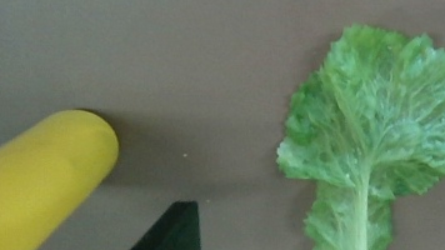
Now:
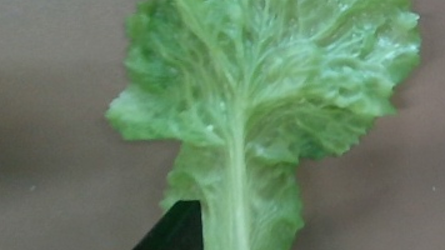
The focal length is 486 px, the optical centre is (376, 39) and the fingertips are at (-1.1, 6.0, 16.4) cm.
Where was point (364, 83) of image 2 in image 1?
out of view
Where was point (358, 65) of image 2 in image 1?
out of view
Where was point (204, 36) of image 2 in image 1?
[351, 117]
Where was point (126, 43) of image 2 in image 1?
[286, 109]
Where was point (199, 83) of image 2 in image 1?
[336, 142]
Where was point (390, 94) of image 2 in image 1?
out of view
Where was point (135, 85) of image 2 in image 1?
[289, 139]
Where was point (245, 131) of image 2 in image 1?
[369, 179]
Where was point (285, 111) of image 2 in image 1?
[392, 166]
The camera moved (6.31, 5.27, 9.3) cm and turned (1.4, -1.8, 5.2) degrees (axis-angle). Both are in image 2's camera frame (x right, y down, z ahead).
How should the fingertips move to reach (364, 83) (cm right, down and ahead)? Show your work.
Same point in image 1: out of view, so can't triangulate
Depth by eye: about 19.3 cm
Right of the camera = (x - centre x) * depth / focal length = (364 - 376) * 19.3 / 486 = -0.5 cm
Down from the camera = (y - centre y) * depth / focal length = (83 - 39) * 19.3 / 486 = 1.7 cm
From the fingertips = (right, down, depth) - fingertips = (-0.5, 1.7, 19.3) - (-1.1, 6.0, 16.4) = (0.6, -4.3, 2.9) cm
Between the fingers? no
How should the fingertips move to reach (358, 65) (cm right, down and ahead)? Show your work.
Same point in image 1: out of view, so can't triangulate
Depth by eye: about 19.4 cm
Right of the camera = (x - centre x) * depth / focal length = (358 - 376) * 19.4 / 486 = -0.7 cm
Down from the camera = (y - centre y) * depth / focal length = (65 - 39) * 19.4 / 486 = 1.0 cm
From the fingertips = (right, down, depth) - fingertips = (-0.7, 1.0, 19.4) - (-1.1, 6.0, 16.4) = (0.4, -5.0, 3.0) cm
Between the fingers? no
